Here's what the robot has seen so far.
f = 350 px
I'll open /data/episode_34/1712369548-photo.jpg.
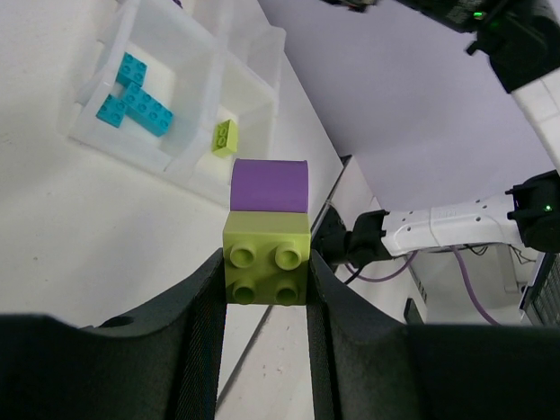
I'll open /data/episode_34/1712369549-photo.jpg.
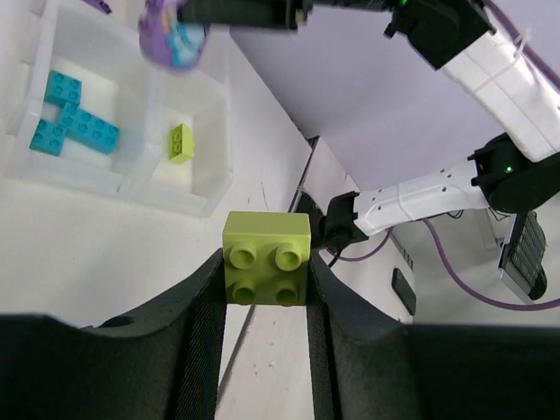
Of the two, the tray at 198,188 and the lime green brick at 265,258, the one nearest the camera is the lime green brick.
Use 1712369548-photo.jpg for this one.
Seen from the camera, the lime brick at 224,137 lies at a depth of 51.8 cm.
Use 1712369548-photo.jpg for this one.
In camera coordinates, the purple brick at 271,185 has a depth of 14.2 cm.
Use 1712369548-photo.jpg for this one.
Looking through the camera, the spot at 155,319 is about 7.6 cm away.
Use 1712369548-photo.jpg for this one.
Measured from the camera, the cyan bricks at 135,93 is 41.9 cm away.
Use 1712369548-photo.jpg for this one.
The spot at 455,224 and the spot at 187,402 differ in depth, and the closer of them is the spot at 187,402.
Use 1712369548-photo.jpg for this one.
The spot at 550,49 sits 31.6 cm from the camera.
